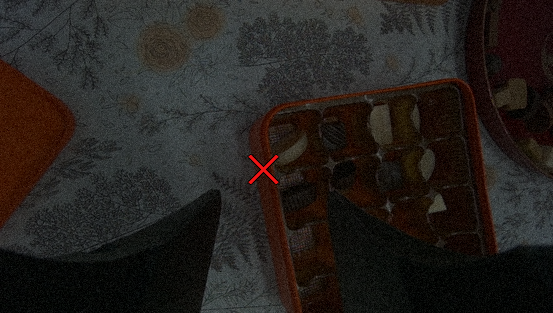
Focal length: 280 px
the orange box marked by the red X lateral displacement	left 9 mm
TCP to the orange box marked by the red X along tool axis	46 mm
